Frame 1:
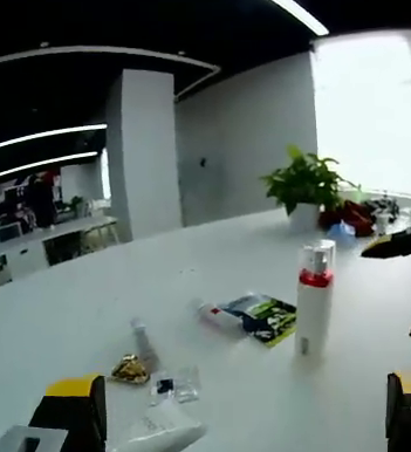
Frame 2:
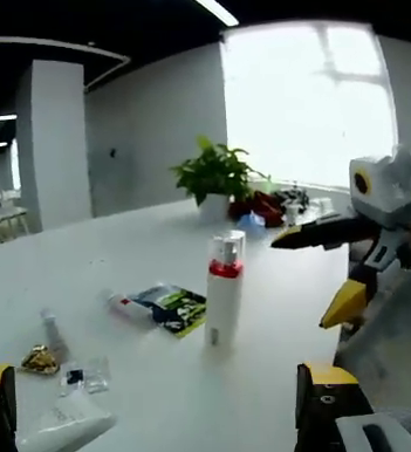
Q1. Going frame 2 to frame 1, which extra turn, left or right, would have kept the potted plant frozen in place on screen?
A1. right

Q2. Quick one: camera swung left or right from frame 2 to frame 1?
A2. left

